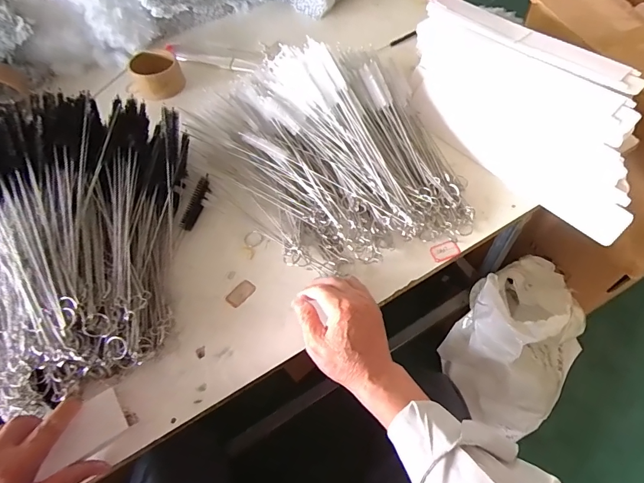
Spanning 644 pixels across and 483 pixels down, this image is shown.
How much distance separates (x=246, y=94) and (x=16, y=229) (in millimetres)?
341

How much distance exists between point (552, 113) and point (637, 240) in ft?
0.95

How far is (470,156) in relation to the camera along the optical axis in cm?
59.8

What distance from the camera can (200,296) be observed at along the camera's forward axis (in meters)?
0.52

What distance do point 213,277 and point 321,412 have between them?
0.54 metres

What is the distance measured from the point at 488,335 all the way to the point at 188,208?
509 mm

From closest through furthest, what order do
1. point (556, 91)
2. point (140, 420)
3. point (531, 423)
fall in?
point (140, 420) → point (556, 91) → point (531, 423)

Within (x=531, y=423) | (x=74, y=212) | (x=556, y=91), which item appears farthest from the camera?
(x=531, y=423)

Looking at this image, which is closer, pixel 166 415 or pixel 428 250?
pixel 166 415

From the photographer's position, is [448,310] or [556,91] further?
[448,310]

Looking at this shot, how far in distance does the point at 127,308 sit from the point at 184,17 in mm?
595

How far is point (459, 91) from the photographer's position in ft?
2.05

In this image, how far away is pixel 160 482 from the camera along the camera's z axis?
844 millimetres

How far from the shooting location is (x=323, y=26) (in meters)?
0.83

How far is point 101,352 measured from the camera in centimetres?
45.4

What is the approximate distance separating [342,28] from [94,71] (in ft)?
1.58

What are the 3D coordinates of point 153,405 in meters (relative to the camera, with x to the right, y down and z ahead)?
(-0.183, 0.180, 0.454)

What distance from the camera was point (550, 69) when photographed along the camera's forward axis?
579 millimetres

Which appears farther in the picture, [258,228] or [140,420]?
[258,228]

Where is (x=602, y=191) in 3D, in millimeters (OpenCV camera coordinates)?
(370, -66, 495)

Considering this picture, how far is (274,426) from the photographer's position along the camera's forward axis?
900mm

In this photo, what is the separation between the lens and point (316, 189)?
54.9 centimetres

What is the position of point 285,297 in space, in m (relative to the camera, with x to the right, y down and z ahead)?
(-0.043, 0.070, 0.506)
